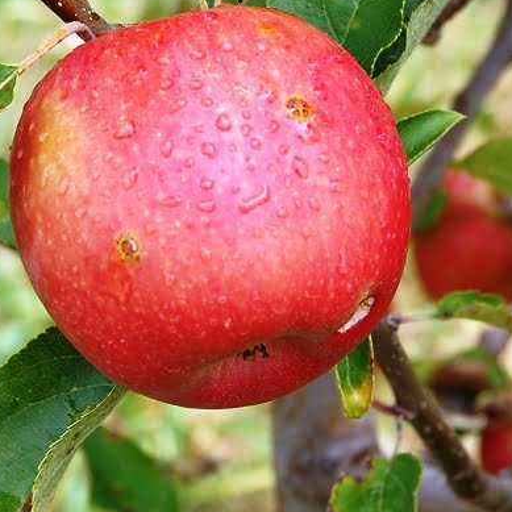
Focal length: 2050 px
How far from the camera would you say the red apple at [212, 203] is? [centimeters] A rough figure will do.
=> 36 cm.
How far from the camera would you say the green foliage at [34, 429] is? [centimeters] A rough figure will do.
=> 41 cm.
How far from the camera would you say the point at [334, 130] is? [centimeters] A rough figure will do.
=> 37 cm.
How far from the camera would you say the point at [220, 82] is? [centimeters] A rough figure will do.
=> 37 cm.
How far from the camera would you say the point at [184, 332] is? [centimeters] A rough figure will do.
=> 36 cm.
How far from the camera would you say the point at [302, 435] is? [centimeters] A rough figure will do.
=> 67 cm.
